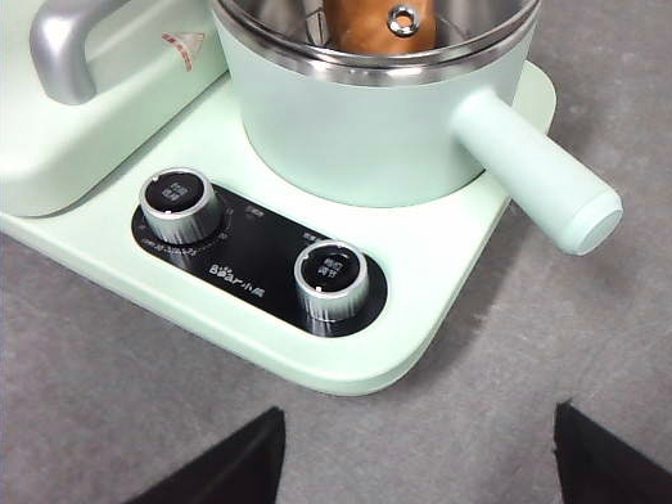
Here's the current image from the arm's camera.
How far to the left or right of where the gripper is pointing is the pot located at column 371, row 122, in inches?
left: 0.9 inches
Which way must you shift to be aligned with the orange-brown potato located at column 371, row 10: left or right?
left
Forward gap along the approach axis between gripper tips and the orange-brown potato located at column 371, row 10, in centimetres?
approx. 20.1 centimetres
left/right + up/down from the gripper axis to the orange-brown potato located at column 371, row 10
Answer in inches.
left: 0.9 inches and up: 3.7 inches
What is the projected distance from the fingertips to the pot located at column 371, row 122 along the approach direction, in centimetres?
approx. 16.4 centimetres
